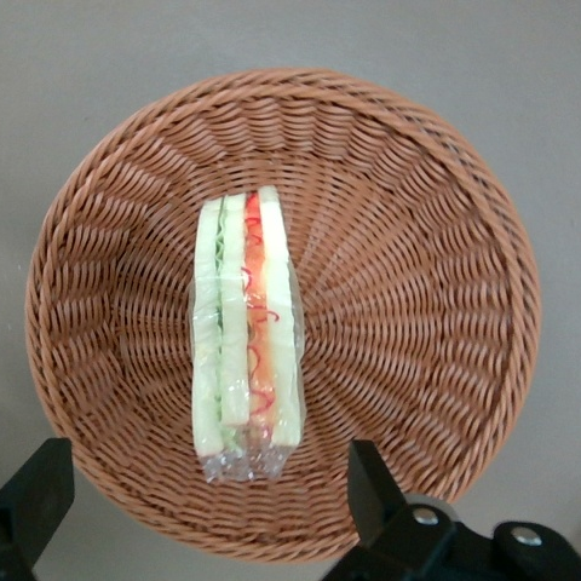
> In this picture, the round reddish-brown wicker basket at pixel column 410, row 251 is left of the gripper or right? Reply in plain English.
right
> The round reddish-brown wicker basket: how far above or below the gripper axis, as the wrist camera sees it? A rough figure will do. Reply in plain English.
Shift 58 mm up to line up.
> Quick check: fingertips to the round reddish-brown wicker basket, along the approach axis, how far? A rough figure will do. Reply in plain English.
About 141 mm.
